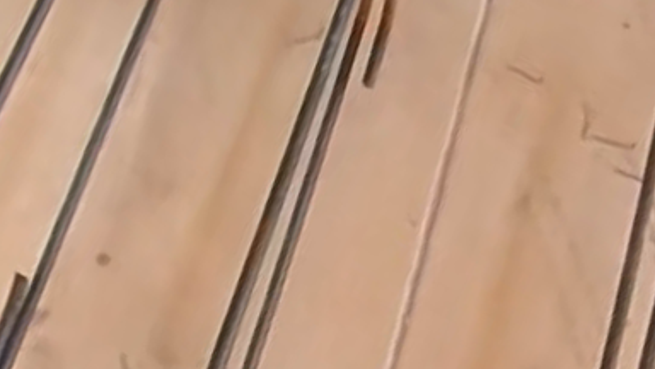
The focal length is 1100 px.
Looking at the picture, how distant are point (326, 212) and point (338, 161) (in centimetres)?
2.9

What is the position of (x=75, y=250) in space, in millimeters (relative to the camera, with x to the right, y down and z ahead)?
(-132, 34, 567)

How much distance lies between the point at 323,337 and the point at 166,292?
3.27 inches

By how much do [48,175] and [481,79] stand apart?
0.243 metres

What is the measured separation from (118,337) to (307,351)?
0.096m

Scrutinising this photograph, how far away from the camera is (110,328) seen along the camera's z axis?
550 mm

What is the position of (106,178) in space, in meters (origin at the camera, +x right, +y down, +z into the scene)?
(-0.119, -0.003, 0.585)

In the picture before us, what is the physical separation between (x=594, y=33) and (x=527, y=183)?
0.103 m

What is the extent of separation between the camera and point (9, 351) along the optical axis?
51.1 cm

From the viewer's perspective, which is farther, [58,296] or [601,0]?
[601,0]

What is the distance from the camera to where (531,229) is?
0.579 meters

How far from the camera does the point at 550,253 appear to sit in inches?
22.54

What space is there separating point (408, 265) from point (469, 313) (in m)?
0.039

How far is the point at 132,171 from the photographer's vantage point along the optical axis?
0.589 meters

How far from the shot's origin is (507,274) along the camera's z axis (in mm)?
569

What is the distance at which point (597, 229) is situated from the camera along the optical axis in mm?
578

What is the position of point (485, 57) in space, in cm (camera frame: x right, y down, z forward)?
(8.7, -7.1, 62.0)

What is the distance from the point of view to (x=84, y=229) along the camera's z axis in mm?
571

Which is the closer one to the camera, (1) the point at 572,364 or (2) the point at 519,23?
(1) the point at 572,364

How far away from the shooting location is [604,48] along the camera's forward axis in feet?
2.048

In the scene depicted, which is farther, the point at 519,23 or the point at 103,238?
the point at 519,23
